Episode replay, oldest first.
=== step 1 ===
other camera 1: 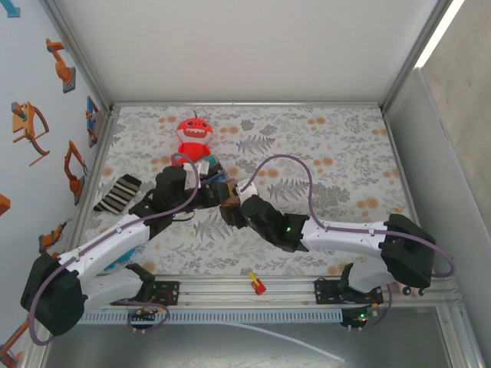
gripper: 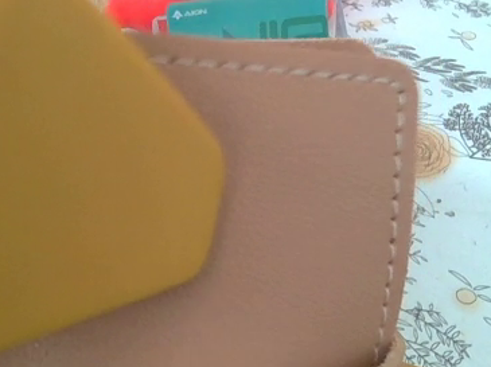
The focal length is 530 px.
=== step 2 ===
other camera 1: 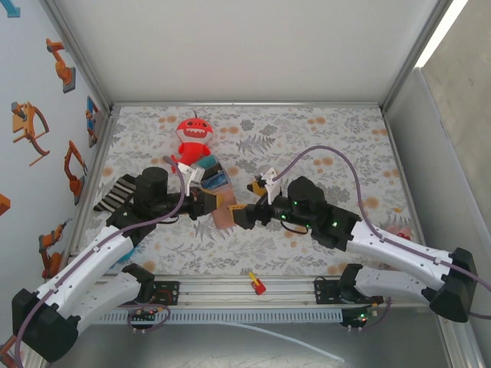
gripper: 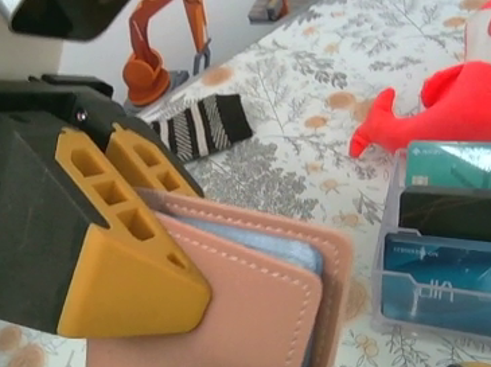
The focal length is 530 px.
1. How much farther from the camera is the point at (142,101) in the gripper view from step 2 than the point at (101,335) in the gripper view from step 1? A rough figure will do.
69 cm
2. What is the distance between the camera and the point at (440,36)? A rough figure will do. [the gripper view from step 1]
36 cm
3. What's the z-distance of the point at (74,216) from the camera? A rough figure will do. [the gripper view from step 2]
13 cm
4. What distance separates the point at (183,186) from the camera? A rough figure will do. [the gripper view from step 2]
18 cm
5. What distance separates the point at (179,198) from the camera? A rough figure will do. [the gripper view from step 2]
16 cm
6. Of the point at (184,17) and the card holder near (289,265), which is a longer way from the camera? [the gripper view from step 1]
the point at (184,17)
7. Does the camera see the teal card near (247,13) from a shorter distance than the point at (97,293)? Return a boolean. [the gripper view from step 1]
false
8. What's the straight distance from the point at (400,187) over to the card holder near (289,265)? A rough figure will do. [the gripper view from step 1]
2 cm
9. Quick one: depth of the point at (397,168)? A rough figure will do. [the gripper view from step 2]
40 cm
